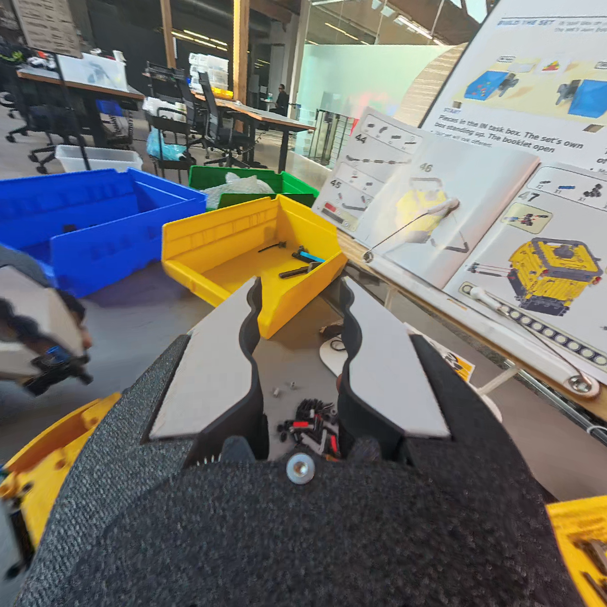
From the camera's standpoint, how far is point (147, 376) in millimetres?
76

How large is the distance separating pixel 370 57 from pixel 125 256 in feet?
17.70

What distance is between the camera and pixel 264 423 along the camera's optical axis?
0.28 meters

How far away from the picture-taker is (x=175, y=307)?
0.40 meters

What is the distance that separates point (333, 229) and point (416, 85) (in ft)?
0.91

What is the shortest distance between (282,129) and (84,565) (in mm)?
3629

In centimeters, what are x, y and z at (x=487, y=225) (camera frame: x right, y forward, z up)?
(16.2, 22.4, 6.9)

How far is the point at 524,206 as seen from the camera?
0.21 meters

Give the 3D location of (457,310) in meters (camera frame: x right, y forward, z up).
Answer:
(0.134, 0.223, -0.006)

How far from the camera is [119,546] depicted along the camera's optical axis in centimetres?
4.2

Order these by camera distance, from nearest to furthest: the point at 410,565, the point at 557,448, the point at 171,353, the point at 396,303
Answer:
the point at 410,565 < the point at 171,353 < the point at 557,448 < the point at 396,303

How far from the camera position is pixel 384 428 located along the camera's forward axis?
64 millimetres

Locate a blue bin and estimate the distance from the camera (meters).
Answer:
(92,213), 0.515 meters

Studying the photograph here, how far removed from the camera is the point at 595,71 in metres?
0.20

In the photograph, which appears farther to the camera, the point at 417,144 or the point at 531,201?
the point at 417,144

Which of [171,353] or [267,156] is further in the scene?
[267,156]

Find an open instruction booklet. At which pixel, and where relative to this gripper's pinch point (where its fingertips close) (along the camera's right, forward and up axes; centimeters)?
(493, 210), offset (16.6, 7.0, 6.7)

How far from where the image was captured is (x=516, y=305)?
210 mm

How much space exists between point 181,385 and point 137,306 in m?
0.37
